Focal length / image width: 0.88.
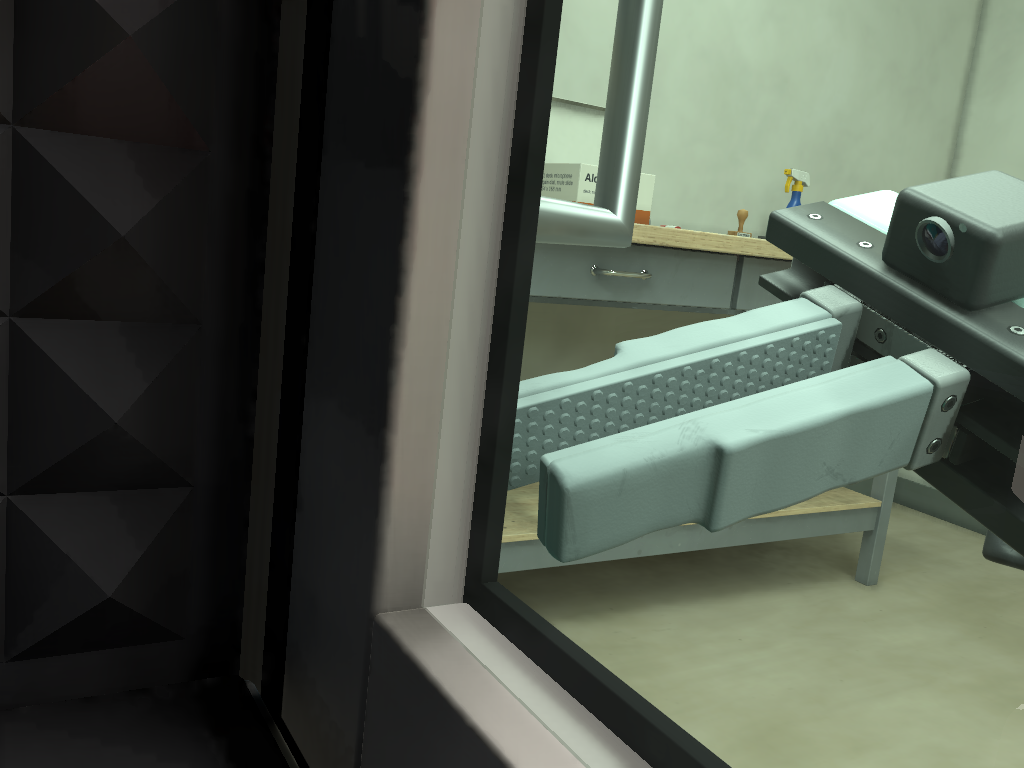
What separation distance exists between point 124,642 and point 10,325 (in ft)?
0.198

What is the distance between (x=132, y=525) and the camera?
15.8 centimetres

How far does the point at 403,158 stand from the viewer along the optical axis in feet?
0.411

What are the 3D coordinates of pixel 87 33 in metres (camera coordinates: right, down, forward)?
(-0.064, -0.053, 0.137)

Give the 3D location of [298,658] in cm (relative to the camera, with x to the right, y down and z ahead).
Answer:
(-3.9, 5.0, 16.4)

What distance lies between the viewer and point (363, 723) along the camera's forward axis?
5.44 inches

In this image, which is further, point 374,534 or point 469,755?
point 374,534

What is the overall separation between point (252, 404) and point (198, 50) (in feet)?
0.203

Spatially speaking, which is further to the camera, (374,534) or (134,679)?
(134,679)

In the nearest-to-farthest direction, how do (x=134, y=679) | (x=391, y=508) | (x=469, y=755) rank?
(x=469, y=755) → (x=391, y=508) → (x=134, y=679)

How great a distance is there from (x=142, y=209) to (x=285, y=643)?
3.23 inches

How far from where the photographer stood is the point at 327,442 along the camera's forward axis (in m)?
0.151

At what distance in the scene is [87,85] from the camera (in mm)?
140

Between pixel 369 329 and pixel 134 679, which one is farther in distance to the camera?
pixel 134 679

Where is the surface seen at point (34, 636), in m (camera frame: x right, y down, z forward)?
(-0.081, 0.043, 0.154)

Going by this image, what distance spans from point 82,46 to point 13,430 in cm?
6.2

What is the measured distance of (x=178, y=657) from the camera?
171 mm

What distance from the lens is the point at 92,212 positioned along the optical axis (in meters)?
0.141

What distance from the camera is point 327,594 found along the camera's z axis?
0.495 feet

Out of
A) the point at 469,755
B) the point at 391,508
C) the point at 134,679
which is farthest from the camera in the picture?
the point at 134,679

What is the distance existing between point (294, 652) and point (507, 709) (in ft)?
0.223

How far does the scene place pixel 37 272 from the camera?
0.144 metres
